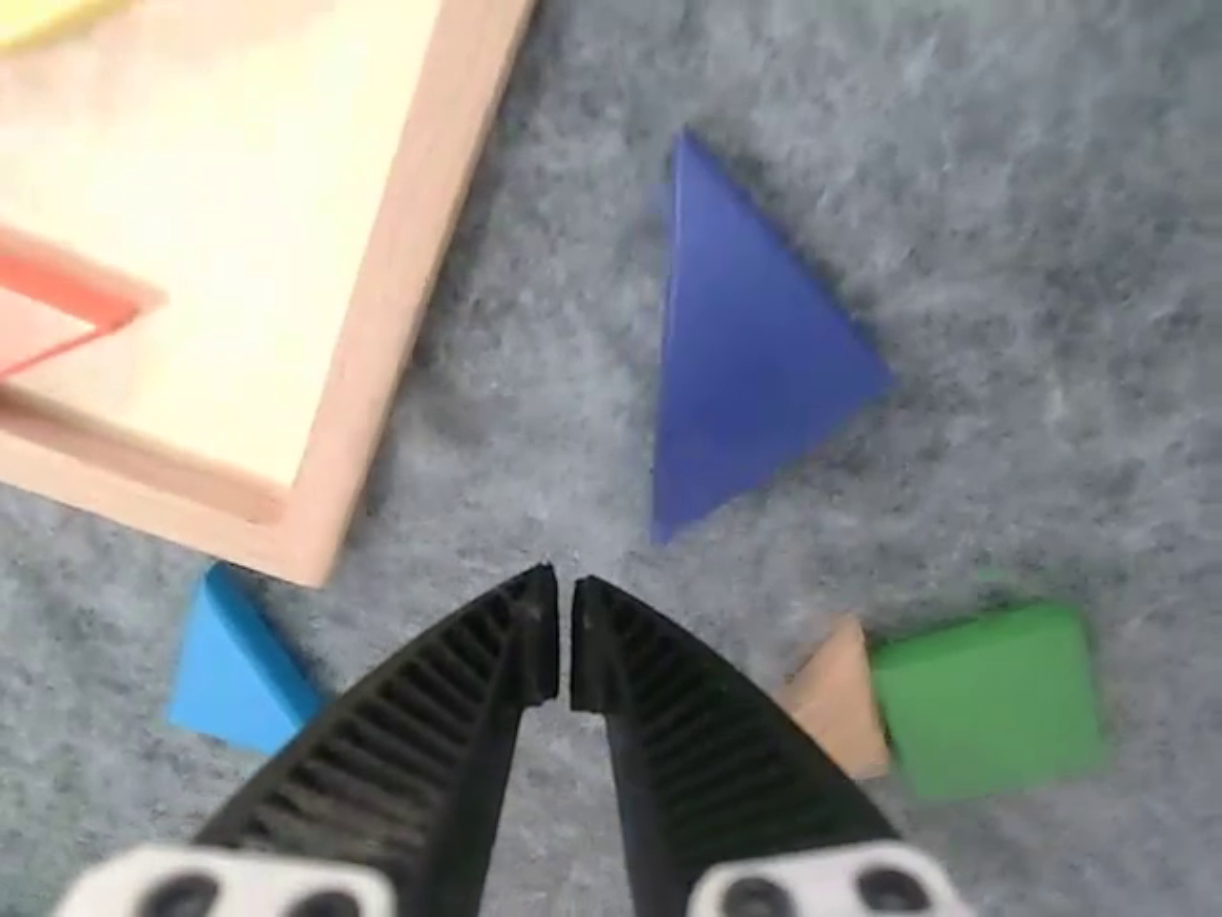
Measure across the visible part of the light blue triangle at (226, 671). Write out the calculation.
Actual span ≈ 2.5 cm
Opposite edges: (168, 714), (273, 638)
Span in the image = √((273 − 168)² + (714 − 638)²) = 130 px
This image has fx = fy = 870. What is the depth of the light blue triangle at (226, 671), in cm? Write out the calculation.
Depth = focal length × actual span ÷ span in the image = 870 × 2.5 ÷ 130 = 16.7 cm
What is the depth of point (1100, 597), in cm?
15.6
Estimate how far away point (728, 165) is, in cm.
12.5
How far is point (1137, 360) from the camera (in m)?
0.136
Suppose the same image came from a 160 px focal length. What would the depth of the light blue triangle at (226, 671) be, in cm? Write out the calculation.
Depth = focal length × actual span ÷ span in the image = 160 × 2.5 ÷ 130 = 3.1 cm
